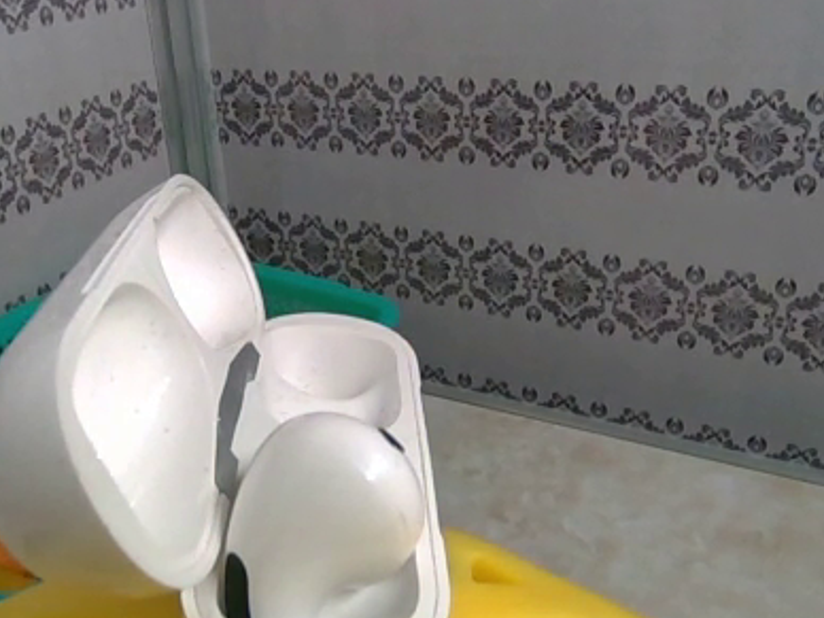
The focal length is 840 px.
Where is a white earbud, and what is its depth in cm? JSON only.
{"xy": [330, 510], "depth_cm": 6.1}
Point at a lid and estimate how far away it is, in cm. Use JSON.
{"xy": [98, 474], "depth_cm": 5.4}
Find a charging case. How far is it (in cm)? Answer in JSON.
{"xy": [124, 419], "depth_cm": 6.4}
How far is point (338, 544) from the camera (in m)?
0.062
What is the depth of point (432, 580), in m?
0.065
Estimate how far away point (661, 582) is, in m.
0.482
